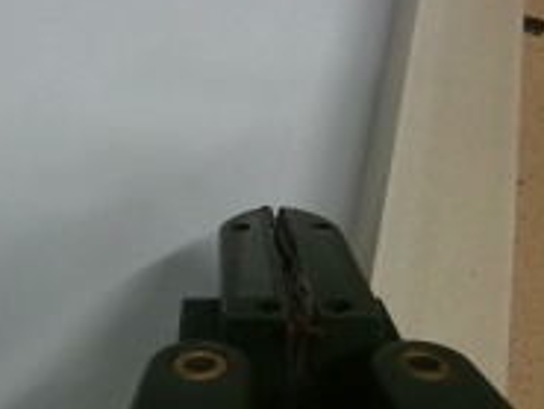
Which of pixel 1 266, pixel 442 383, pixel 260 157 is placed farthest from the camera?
pixel 260 157

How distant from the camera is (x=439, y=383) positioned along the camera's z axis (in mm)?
70

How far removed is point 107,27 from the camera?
0.14 m

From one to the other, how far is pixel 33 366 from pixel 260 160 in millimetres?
57

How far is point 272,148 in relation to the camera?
0.13m

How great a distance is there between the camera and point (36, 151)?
0.12 m

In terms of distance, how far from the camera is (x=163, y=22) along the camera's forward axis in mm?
146

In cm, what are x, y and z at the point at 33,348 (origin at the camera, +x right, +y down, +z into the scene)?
(-4.0, 2.4, 10.1)

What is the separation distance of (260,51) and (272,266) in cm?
7.4

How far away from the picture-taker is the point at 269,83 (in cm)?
14.5

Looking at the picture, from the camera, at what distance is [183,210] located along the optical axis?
111 mm

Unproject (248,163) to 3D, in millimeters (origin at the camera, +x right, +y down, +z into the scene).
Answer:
(-5, -8, 130)

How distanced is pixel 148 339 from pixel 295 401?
1.00 inches

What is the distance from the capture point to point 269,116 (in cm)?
14.0

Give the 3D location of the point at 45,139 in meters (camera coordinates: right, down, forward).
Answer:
(-0.045, -0.013, 0.123)

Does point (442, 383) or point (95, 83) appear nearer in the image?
point (442, 383)

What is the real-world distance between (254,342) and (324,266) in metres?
0.02

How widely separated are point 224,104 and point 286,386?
0.08m

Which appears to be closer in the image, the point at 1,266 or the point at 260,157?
the point at 1,266

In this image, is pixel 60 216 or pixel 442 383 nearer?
pixel 442 383

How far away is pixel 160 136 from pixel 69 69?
2.5cm

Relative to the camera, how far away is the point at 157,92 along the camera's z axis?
136 mm

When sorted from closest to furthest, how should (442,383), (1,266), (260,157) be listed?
(442,383) < (1,266) < (260,157)
